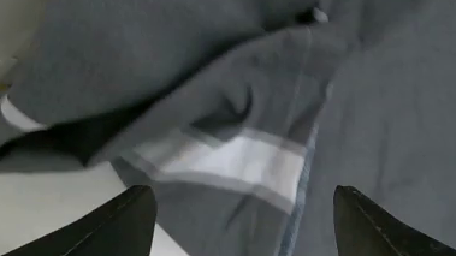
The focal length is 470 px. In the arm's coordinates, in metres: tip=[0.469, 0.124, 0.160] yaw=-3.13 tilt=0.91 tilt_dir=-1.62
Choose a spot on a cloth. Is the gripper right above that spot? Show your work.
Cloth: pixel (398, 23)
Spot straight below the gripper: (234, 175)
Offset right in the image ≈ 0.103 m
Offset up in the image ≈ 0.092 m
Image right, in the arm's axes = (cos(yaw), sin(yaw)) = (cos(-3.13), sin(-3.13)) = (-1.000, -0.012)
Image up, in the arm's axes = (-sin(yaw), cos(yaw)) = (0.012, -1.000)
Move = offset right * image right + offset up * image up = 0.103 * (-1.000, -0.012) + 0.092 * (0.012, -1.000) = (-0.102, -0.093) m
Target = tip + move = (0.469, 0.124) + (-0.102, -0.093) = (0.367, 0.031) m
Length of the move = sqrt((-0.102)^2 + (-0.093)^2) = 0.138 m
Lined up (within 0.02 m)? 0.138 >= 0.02, so no
